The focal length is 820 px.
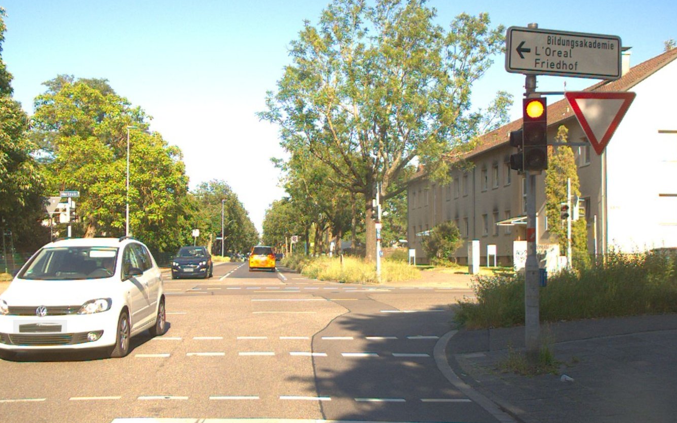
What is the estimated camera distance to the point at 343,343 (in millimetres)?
12435

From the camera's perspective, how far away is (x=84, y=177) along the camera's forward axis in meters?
48.8

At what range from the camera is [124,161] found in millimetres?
52391

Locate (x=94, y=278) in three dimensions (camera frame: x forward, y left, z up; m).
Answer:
(11.19, 3.38, -0.88)

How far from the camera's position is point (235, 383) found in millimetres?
8886

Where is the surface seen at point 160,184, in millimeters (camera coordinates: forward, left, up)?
(52169, 11409, 1638)

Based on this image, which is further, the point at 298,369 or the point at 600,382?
the point at 298,369

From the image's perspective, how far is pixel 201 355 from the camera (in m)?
10.9

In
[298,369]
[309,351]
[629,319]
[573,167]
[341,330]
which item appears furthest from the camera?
[573,167]

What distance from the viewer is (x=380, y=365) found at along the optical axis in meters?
10.3

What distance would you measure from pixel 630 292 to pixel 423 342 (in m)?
4.29

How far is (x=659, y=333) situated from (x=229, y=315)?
8.92 meters

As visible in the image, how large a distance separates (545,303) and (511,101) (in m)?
25.4

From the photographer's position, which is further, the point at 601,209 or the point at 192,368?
the point at 601,209

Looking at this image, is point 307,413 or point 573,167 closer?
point 307,413

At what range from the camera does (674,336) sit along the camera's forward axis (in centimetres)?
1119

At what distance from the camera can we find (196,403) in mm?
7660

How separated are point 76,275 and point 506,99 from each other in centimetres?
2997

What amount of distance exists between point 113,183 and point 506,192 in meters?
24.0

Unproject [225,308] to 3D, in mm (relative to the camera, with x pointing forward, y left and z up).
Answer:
(19469, 2703, -2213)

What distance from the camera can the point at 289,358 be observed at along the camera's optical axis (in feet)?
35.0

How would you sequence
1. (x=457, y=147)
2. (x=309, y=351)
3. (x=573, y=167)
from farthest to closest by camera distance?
(x=457, y=147) → (x=573, y=167) → (x=309, y=351)

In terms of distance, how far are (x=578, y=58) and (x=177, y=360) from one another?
19.9 ft
